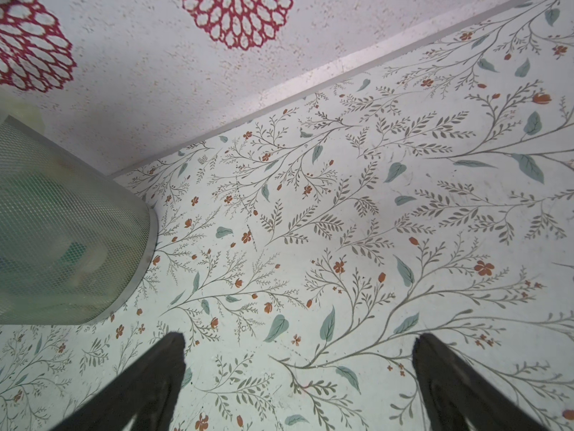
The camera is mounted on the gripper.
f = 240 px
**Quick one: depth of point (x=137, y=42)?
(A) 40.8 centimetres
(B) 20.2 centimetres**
A

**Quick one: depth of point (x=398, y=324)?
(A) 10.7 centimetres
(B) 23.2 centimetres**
B

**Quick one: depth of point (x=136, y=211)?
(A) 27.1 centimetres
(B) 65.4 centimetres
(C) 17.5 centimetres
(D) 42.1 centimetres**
D

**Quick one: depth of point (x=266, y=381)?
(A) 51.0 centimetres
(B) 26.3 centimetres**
B

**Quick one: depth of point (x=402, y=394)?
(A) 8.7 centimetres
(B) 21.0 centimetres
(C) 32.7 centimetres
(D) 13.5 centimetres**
B

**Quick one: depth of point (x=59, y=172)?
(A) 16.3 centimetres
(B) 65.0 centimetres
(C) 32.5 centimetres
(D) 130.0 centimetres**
C

